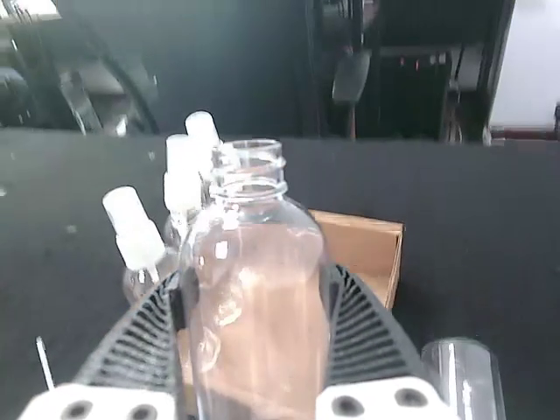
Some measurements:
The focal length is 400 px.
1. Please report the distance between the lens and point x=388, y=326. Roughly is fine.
4 inches
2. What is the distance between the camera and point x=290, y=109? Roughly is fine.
33 inches
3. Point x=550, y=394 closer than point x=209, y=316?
No
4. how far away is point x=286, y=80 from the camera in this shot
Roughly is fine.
31 inches
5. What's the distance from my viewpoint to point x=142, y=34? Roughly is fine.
30 inches
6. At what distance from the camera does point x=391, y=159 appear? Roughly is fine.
16 inches
